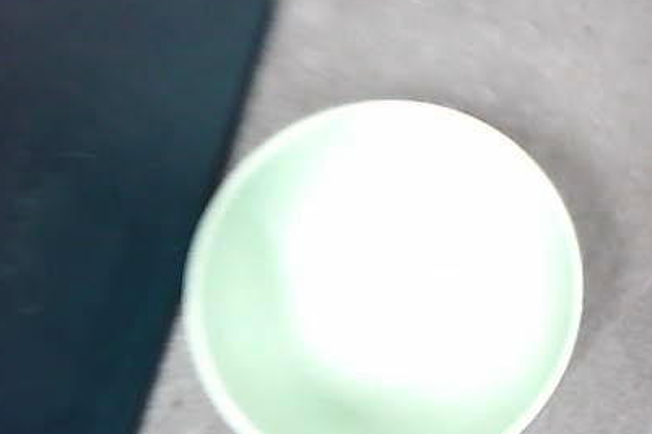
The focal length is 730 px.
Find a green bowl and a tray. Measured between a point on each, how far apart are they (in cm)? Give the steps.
Green bowl: at (382, 290), depth: about 30.8 cm
Tray: at (49, 218), depth: about 31.9 cm
Gap across the image: about 14.8 cm
Depth gap = 31.9 - 30.8 = 1.1 cm
Distance = sqrt(gap across the image^2 + depth gap^2) = sqrt(14.8^2 + 1.1^2) = 14.8 cm
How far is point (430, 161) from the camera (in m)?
0.295
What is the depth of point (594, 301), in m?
0.300
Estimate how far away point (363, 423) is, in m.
0.293
